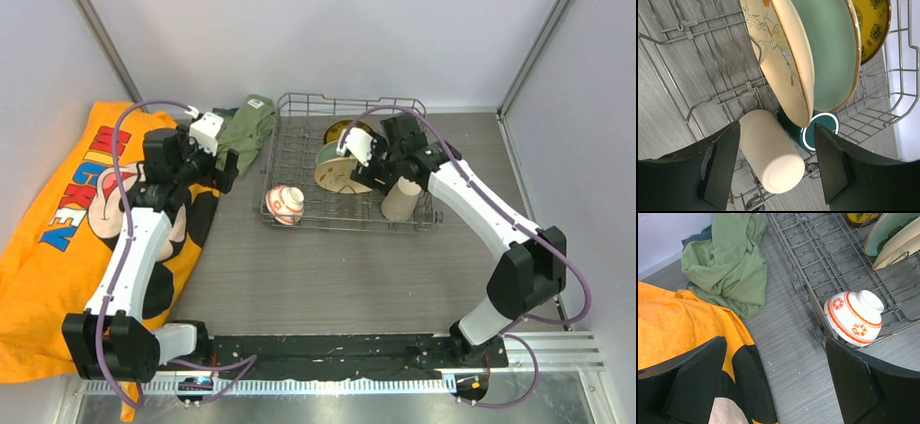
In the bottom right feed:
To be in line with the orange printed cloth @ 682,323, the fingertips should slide 15.5 centimeters to the left.
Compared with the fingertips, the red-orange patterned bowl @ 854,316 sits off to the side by 12.6 centimeters to the right.
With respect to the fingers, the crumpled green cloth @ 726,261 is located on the left.
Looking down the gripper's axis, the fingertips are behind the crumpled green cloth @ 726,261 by 24.8 centimeters.
